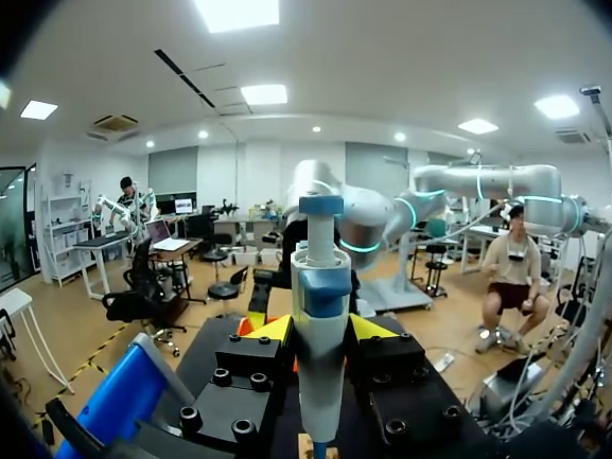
The camera is separated from point (359,46) by 5.1 feet.
The distance from the camera to point (214,297) is 6.0 feet.
The distance from the camera to point (334,78) exceeds that to point (165,393) by 6.9 feet.
Relative to the camera, point (267,124) sits at a depth of 12.8 feet.
The direct distance between point (168,318) and point (359,46) works out to 10.8 feet.
In this image, the depth of point (168,318) is roughly 6.2 feet.
Point (276,141) sits 16.3 feet from the camera.
